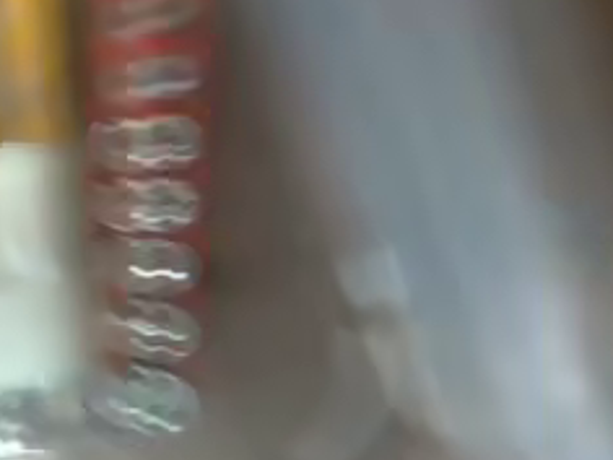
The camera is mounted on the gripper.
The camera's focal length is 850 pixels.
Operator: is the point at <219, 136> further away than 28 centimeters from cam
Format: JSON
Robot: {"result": false}
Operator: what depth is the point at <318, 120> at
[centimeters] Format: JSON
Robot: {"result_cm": 20.9}
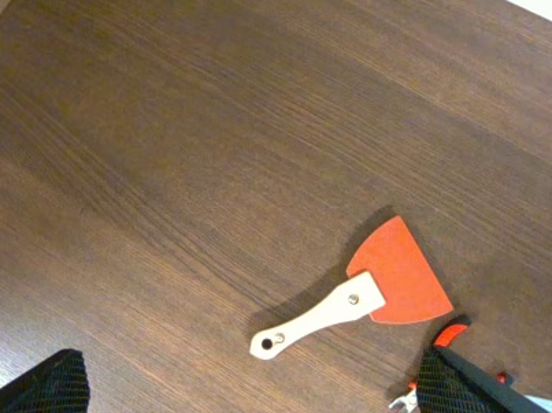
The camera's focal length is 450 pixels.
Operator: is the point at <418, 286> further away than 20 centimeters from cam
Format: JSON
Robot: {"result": true}
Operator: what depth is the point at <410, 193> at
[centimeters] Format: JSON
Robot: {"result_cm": 44.7}
